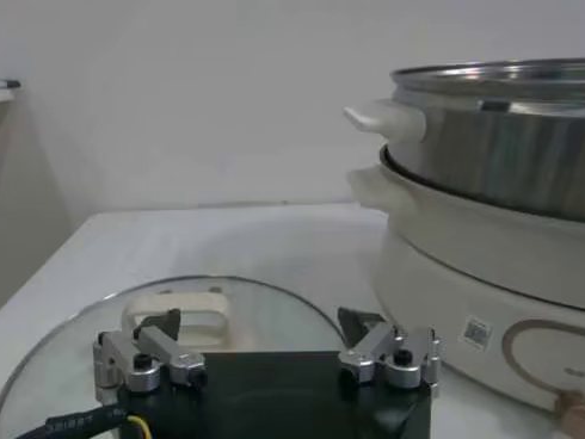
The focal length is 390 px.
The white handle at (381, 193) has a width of 2.9cm.
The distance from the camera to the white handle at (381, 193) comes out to 31.5cm.
